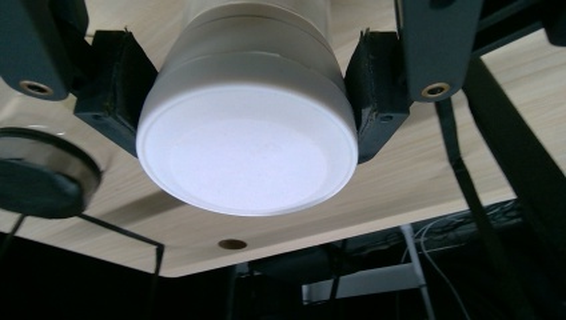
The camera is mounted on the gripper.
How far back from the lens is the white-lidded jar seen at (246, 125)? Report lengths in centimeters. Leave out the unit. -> 5.7
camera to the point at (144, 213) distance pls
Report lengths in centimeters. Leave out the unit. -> 39.9
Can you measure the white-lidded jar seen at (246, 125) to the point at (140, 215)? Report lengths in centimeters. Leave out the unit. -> 40.5
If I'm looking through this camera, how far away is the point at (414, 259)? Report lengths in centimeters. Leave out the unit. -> 178.3
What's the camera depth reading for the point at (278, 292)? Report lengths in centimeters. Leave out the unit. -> 180.5
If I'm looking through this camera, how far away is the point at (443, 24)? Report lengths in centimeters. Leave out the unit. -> 4.7
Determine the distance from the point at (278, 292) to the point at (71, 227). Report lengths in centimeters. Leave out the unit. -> 158.4
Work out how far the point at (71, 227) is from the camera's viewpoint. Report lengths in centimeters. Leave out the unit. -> 42.9
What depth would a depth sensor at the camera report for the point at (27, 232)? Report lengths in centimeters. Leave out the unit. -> 44.1
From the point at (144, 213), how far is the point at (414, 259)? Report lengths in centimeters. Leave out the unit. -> 179.4
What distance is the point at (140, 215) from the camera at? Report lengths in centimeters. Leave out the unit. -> 40.3
